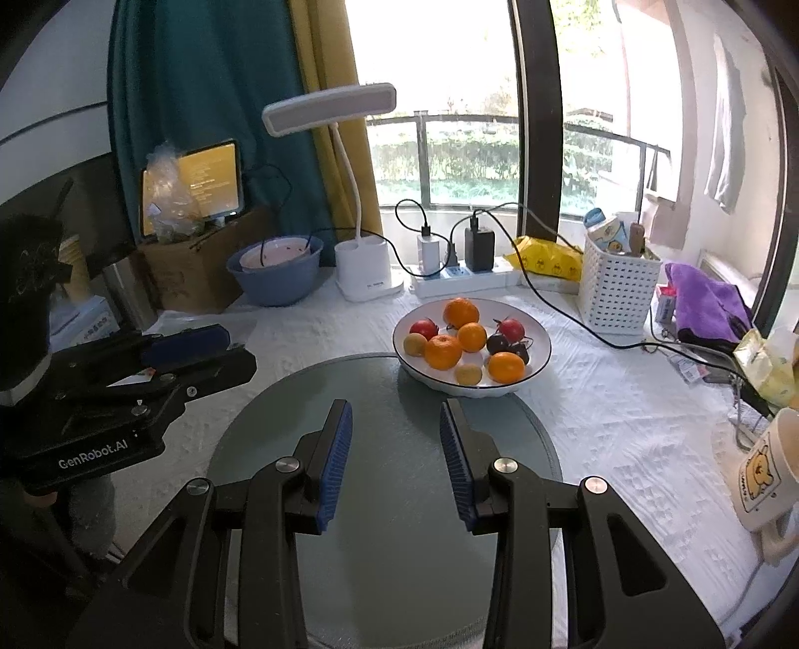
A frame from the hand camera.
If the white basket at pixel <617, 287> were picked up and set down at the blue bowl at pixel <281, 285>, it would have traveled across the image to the left.
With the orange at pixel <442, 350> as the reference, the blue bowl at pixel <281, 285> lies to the left in the picture.
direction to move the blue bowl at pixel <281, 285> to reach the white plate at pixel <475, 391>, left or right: right
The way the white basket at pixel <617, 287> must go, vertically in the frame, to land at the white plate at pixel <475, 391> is down.
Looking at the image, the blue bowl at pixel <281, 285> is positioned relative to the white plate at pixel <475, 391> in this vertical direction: up.
